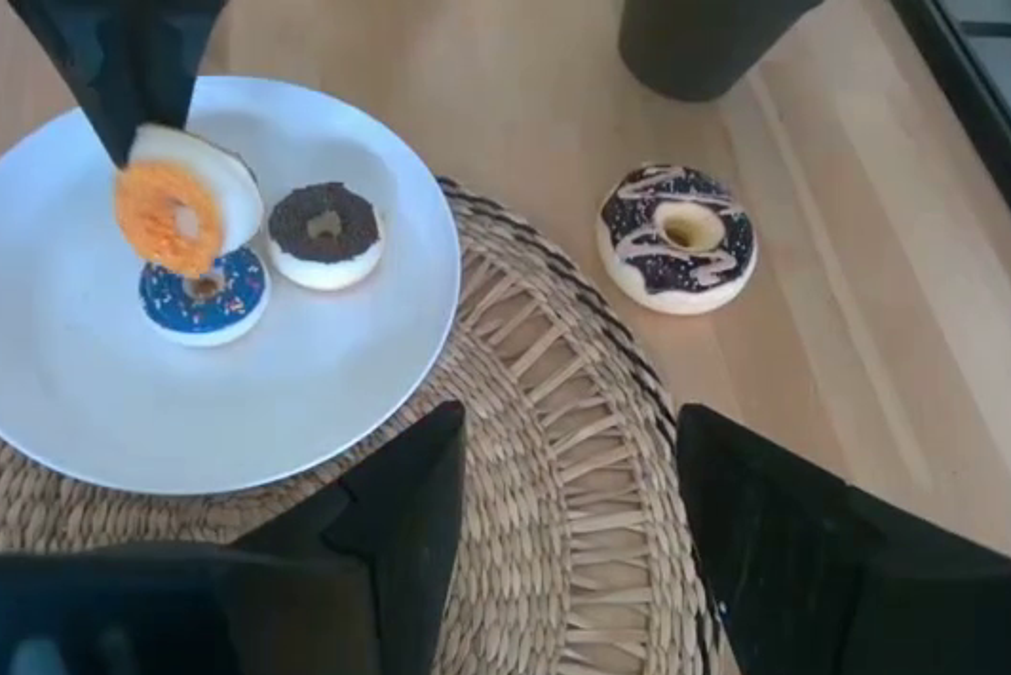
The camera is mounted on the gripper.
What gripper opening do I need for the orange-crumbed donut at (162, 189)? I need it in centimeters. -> Approx. 3.4 cm
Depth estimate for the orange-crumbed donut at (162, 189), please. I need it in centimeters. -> Approx. 19.4 cm
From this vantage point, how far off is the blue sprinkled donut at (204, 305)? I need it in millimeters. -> Approx. 242 mm
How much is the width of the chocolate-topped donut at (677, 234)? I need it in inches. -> Approx. 3.1 in
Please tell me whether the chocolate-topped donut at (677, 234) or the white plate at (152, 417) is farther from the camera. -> The chocolate-topped donut
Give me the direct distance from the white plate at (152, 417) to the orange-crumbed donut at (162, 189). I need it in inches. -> Approx. 3.7 in
